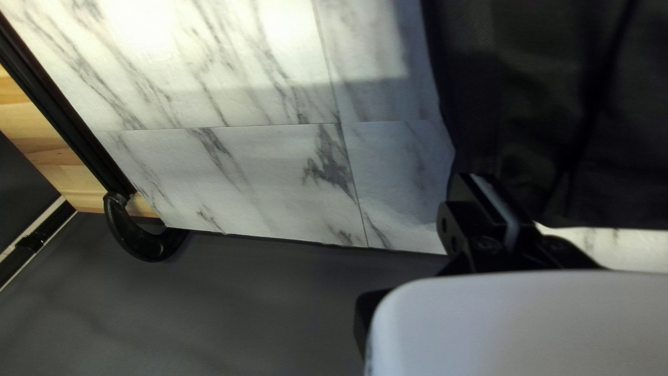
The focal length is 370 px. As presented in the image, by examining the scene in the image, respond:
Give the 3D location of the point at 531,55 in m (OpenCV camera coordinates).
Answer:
(0.116, -0.075, 0.205)

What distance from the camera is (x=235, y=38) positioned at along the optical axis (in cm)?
26.0

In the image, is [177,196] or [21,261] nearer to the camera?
[177,196]

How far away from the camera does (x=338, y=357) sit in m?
0.335

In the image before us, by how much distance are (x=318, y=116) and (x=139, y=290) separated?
15.29 inches

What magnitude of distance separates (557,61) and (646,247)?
18.3 cm

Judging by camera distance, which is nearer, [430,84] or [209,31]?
[430,84]

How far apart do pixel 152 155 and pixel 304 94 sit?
0.200 metres

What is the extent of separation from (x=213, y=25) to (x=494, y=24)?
18.3cm

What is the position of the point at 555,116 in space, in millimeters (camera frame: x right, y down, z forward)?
(140, -44, 221)

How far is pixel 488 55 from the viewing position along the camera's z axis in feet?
0.665

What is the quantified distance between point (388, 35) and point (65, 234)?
74.8 cm

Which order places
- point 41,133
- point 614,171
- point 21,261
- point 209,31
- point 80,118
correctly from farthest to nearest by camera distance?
1. point 21,261
2. point 41,133
3. point 80,118
4. point 209,31
5. point 614,171

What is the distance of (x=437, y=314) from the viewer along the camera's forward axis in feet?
0.235

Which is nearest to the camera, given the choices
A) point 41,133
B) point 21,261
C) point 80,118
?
point 80,118

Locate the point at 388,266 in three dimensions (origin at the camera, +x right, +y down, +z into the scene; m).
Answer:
(0.069, 0.080, 0.387)

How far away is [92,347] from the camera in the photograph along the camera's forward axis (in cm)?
46.5

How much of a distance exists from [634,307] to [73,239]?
81.4cm

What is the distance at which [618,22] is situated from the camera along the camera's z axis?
0.177 meters

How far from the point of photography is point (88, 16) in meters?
0.285

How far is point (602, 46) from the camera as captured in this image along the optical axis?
18.7 cm

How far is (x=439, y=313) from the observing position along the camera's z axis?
0.072 m

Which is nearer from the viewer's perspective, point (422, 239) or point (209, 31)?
point (209, 31)
